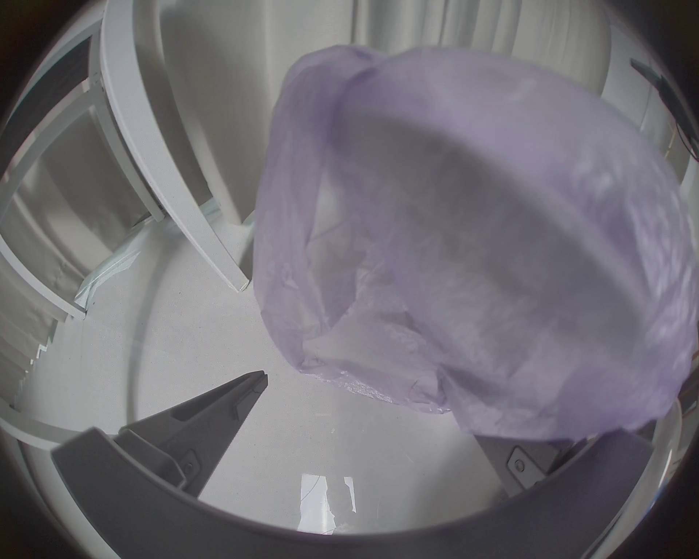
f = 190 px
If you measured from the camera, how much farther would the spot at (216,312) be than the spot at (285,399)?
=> 2 inches
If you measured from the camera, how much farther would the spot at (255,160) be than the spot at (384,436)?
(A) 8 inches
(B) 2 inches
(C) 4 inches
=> (C) 4 inches
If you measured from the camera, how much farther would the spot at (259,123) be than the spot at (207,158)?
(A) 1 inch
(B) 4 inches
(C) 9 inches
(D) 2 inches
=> (D) 2 inches
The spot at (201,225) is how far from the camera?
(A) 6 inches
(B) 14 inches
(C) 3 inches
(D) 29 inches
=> (A) 6 inches
